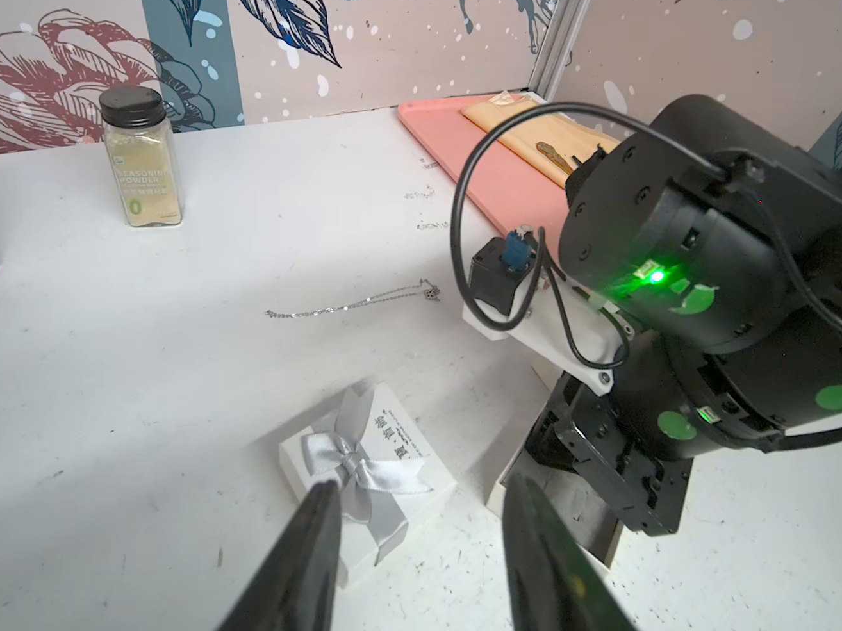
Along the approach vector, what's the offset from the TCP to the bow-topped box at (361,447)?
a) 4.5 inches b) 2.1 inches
a
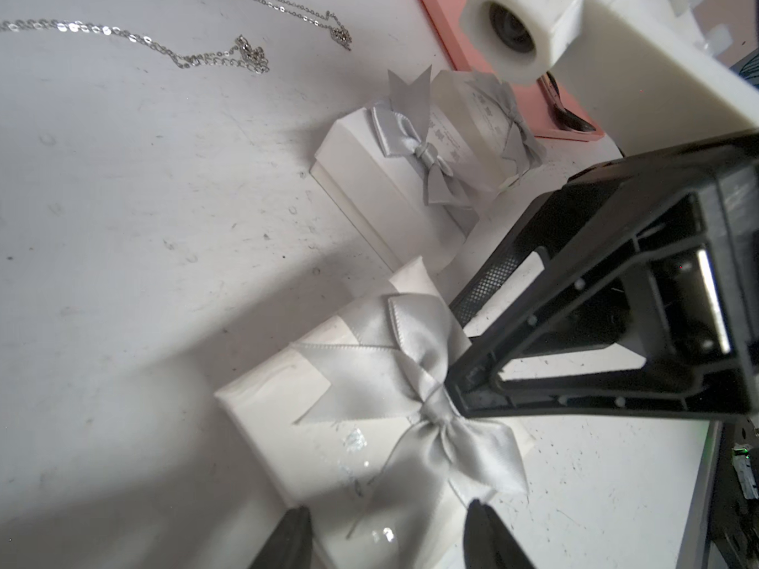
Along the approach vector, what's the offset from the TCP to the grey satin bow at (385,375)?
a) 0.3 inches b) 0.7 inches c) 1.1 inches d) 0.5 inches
c
